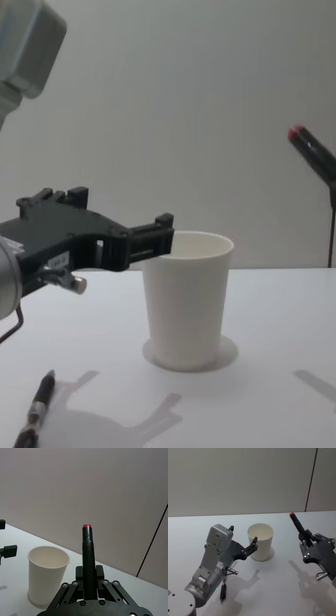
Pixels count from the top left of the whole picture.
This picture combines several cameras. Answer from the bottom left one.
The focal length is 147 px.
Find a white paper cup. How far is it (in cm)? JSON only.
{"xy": [48, 576], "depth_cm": 27.9}
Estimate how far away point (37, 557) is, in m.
0.328
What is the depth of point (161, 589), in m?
0.488
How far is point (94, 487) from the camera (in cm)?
49.4
